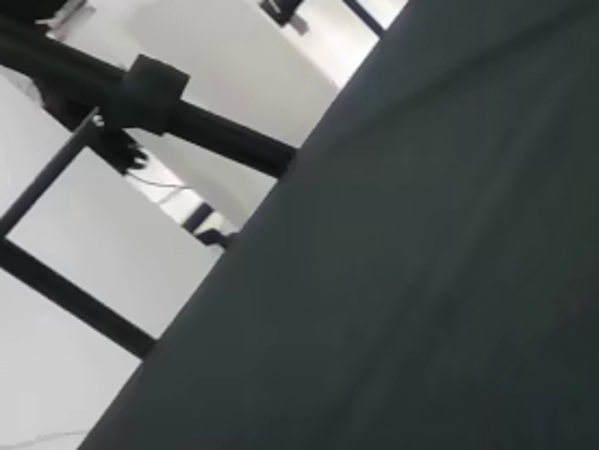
- the spot at pixel [207, 83] camera distance: 284.9 cm
- camera range to the spot at pixel [435, 120]: 56.9 cm
- the spot at pixel [335, 364] depth from viewpoint: 45.5 cm
- front-most of the spot at pixel [261, 68], the spot at pixel [422, 51]: the spot at pixel [422, 51]
- depth to the spot at pixel [172, 298]: 296.6 cm
